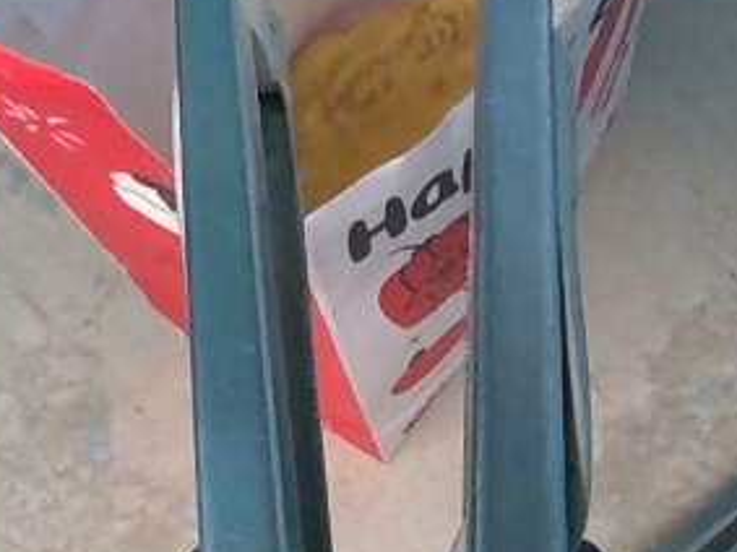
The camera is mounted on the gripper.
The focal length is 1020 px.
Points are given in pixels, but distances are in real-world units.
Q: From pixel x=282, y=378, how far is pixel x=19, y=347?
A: about 41.2 cm
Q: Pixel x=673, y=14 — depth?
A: about 49.1 cm
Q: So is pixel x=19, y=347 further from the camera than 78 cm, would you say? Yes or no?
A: no
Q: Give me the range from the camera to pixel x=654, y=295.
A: about 44.6 cm
